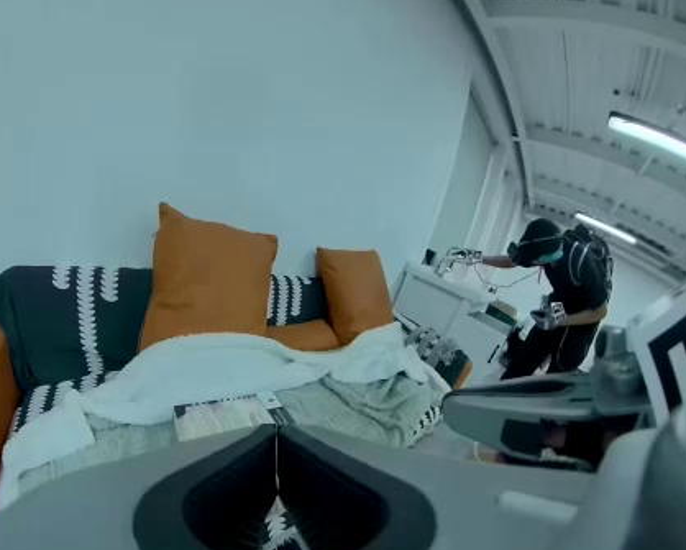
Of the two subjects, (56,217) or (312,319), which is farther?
(312,319)

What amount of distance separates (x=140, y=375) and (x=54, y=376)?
0.303 metres

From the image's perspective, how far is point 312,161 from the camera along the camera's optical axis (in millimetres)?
918

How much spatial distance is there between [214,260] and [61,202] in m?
0.439

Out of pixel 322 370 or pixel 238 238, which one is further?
pixel 322 370

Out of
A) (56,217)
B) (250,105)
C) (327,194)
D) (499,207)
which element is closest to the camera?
(56,217)

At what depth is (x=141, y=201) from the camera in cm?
52.2

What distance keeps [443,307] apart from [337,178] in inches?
41.80

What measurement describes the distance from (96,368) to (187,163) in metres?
0.654

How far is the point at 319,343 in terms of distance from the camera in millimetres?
913

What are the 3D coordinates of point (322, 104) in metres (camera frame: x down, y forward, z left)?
(-0.651, 0.870, 0.048)

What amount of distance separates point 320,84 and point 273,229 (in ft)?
1.911

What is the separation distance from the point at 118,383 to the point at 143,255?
0.372 metres

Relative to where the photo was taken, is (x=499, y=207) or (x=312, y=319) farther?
(x=499, y=207)

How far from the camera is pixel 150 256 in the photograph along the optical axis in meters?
0.575

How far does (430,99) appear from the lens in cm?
138.1

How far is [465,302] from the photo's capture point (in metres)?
1.536

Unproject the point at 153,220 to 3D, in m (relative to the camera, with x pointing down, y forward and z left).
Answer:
(-0.171, 0.560, 0.516)

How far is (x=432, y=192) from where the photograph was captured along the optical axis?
67.17 inches

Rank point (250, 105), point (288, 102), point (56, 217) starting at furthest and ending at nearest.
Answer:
1. point (288, 102)
2. point (250, 105)
3. point (56, 217)

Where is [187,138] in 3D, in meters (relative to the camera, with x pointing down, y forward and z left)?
(-0.402, 0.569, 0.407)

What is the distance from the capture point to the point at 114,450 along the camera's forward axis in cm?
26.1

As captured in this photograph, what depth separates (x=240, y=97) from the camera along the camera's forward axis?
64.2cm
